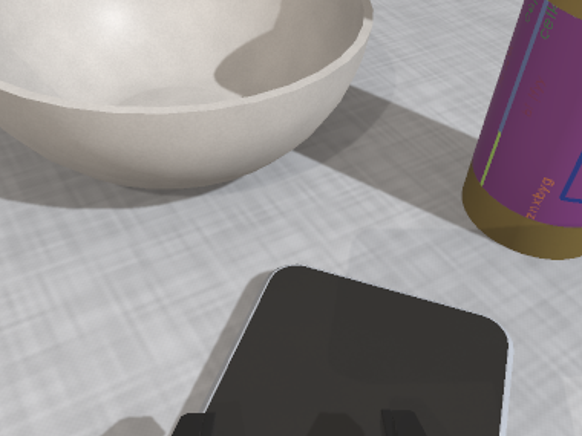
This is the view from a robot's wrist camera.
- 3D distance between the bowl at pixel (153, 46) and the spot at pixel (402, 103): 10.7cm
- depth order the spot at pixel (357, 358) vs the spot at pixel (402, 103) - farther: the spot at pixel (402, 103)
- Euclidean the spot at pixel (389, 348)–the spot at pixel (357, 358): 1.0cm
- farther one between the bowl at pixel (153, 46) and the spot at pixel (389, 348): the bowl at pixel (153, 46)
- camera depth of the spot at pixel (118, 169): 17.0cm
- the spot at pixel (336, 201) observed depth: 21.1cm
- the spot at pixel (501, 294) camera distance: 18.2cm
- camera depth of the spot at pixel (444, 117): 25.4cm
